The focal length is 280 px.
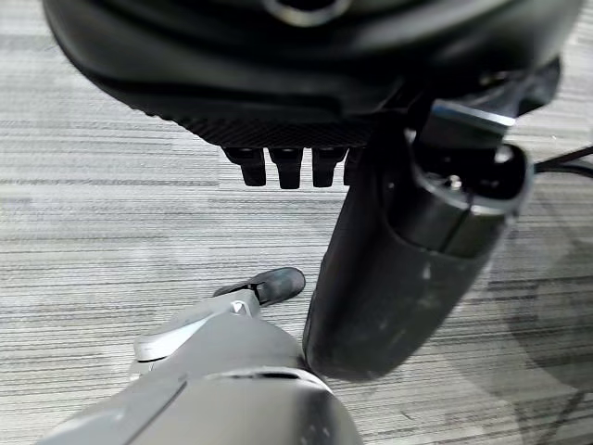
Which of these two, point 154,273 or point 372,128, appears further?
point 154,273

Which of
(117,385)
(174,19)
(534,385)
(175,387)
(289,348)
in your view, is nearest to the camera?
(174,19)

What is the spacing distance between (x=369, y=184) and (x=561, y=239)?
0.879 m

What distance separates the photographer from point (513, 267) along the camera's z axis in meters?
0.673

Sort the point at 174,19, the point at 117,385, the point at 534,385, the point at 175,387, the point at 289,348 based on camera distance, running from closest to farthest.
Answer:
the point at 174,19
the point at 175,387
the point at 289,348
the point at 117,385
the point at 534,385

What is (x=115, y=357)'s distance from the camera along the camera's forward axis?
53.9 centimetres

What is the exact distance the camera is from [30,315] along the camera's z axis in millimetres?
522

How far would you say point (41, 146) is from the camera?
540mm

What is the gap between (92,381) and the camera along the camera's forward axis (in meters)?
0.530

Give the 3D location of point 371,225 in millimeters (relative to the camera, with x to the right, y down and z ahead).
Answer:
(13, -2, 60)

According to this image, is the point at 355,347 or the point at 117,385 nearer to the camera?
the point at 355,347

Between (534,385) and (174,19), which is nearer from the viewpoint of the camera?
(174,19)

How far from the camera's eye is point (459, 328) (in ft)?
2.108

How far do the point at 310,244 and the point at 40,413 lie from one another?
1.990ft

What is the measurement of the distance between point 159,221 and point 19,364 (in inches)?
14.50

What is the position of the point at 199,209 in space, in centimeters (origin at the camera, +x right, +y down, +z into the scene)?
(-23.1, -5.1, 57.7)

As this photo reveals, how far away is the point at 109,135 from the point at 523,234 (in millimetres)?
945

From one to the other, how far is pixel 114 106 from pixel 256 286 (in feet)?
1.522

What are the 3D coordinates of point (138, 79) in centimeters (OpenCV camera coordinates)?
(-3.2, -2.8, 5.1)

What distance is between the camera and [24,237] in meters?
0.528

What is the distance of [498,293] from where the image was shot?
66.3cm

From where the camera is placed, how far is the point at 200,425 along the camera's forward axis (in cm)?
9.6

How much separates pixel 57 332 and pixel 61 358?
49 millimetres
